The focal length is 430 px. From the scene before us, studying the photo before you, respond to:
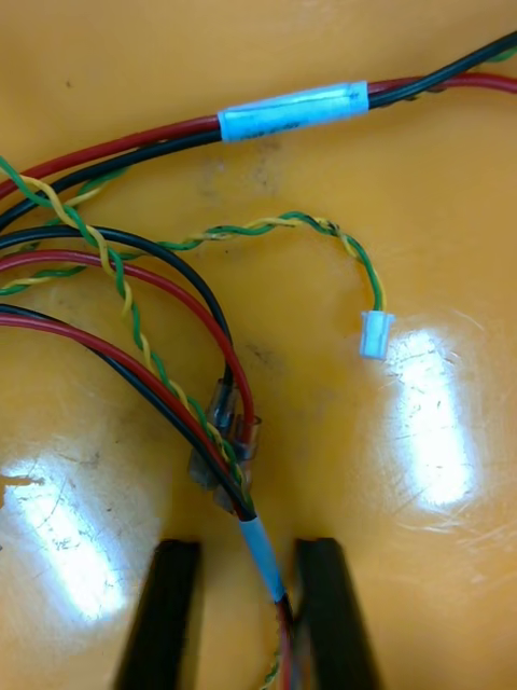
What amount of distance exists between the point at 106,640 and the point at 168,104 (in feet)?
0.40

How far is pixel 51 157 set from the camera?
6.8 centimetres

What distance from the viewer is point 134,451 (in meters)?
0.09

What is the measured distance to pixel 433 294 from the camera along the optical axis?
0.255 feet

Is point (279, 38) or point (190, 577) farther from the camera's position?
point (190, 577)

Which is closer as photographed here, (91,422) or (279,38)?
(279,38)

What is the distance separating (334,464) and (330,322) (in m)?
0.03

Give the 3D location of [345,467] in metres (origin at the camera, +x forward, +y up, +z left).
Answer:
(0.090, -0.026, -0.020)

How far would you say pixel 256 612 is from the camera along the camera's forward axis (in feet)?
0.34

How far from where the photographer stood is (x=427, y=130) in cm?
6.9

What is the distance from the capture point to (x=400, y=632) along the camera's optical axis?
0.11 m

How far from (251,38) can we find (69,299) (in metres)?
0.05

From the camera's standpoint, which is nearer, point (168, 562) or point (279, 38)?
point (279, 38)

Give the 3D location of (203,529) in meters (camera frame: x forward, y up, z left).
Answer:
(0.094, -0.041, 0.010)

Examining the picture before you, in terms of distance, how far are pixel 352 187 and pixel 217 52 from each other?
3.0 cm

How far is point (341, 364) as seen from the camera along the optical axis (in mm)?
82

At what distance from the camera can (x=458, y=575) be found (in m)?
0.10
